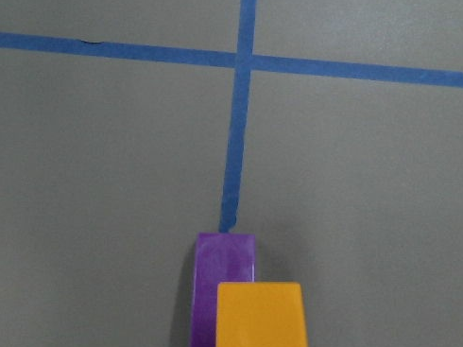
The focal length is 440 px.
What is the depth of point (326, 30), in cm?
27.2
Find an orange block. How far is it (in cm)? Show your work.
Location: (261, 333)
Edge pixels: (216, 339), (306, 339)
Apparent size = 306 − 216 = 90 px
Actual size ≈ 3.2 cm
Distance from the camera = focal length × actual size / apparent size = 440 × 3.2 / 90 = 15.6 cm
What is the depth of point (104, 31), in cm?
27.3
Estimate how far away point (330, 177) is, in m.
0.26
